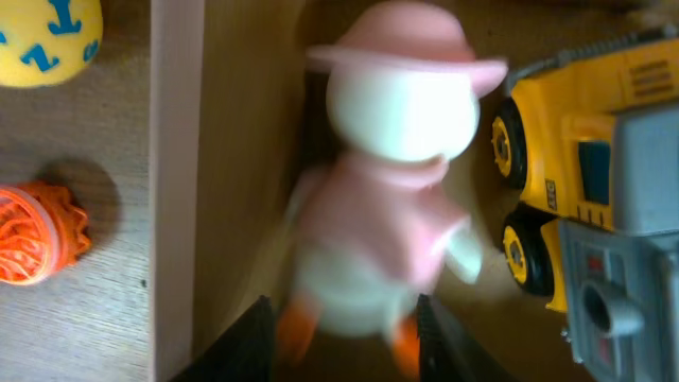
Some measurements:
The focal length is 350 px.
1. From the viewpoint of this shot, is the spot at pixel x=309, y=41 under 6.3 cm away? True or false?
False
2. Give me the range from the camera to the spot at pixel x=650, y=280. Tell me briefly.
Maybe 8.4 cm.
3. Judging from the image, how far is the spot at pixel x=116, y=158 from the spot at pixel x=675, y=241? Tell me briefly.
Looks like 22.1 cm.
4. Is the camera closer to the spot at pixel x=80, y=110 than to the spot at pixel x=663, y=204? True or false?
False
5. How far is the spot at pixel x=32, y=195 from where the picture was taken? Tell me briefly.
Roughly 17.3 cm from the viewpoint.
